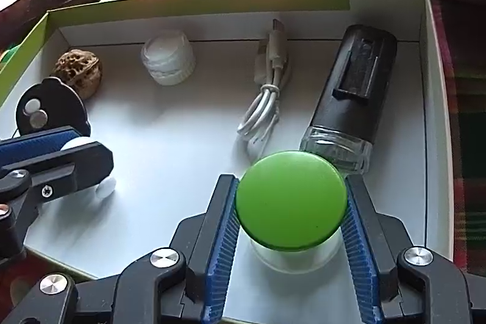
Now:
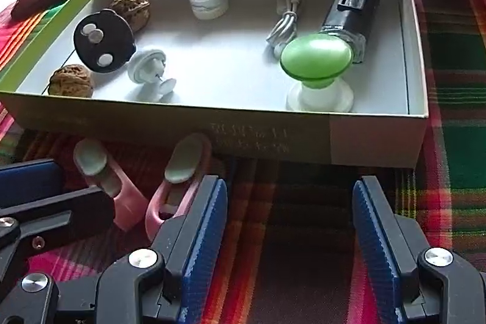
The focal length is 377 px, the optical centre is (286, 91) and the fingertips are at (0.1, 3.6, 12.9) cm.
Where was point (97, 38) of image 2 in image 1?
[39, 122]
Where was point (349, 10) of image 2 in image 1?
[349, 99]
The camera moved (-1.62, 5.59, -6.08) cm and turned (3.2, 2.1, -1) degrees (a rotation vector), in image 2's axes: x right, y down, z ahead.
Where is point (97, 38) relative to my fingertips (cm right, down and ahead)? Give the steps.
Match in image 1: (39, 122)
Lens distortion: too large to triangulate
Estimated depth ≈ 21.6 cm
Right of the camera ≈ -12.0 cm
Down from the camera ≈ -3.3 cm
From the fingertips = (right, down, depth) − fingertips = (-12.0, -3.3, 21.6) − (0.1, 3.6, 12.9) = (-12.1, -6.9, 8.7) cm
Between the fingers? no
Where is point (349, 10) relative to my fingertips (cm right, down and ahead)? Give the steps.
Match in image 1: (349, 99)
Lens distortion: small
With the camera's turn undone = (349, 99) rotated by (-3.2, -2.1, 1) degrees = (335, 121)
Disparity in y = 121 − 10 = 111 px
Pixels from centre = 121 − 91 = 30 px
Depth = (focal length × move down − pixels from centre × move ahead) / disparity = (377 × 5.59 − 30 × (-6.08)) / 111 = (2107.43 − (-182.4)) / 111 = 2289.83 / 111 = 20.6 cm
Right of the camera ≈ 3.5 cm
Down from the camera ≈ -4.6 cm
From the fingertips = (right, down, depth) − fingertips = (3.5, -4.6, 20.6) − (0.1, 3.6, 12.9) = (3.4, -8.2, 7.7) cm
Between the fingers? no
